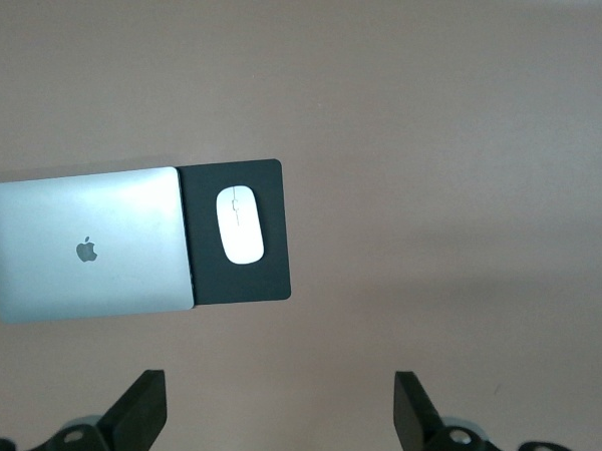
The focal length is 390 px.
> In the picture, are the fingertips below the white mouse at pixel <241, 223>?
Yes
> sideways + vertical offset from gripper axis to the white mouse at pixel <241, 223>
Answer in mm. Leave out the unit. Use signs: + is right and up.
[-81, 57]
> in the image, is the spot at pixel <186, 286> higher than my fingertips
Yes
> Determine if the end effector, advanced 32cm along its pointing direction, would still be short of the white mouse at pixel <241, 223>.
Yes
